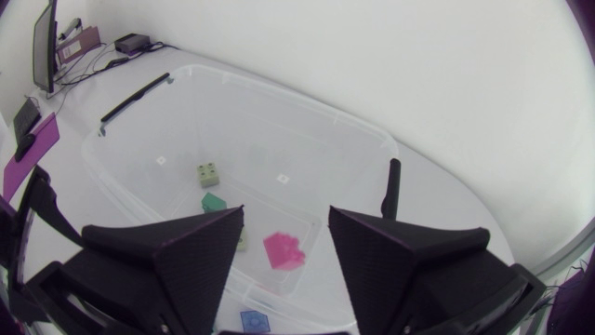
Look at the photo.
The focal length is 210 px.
Along the camera's viewing axis, the point at column 334, row 100 is 0.532 meters out.
Between the point at column 182, row 146 and the point at column 407, row 172, the one more in the foreground is the point at column 182, row 146.
Between the point at column 389, row 106 and the point at column 277, row 324, the one more in the foreground is the point at column 277, row 324.
The estimated depth of the point at column 323, row 14 from the camera is 0.393 meters.
The point at column 146, row 16 is at a depth of 0.669 meters.
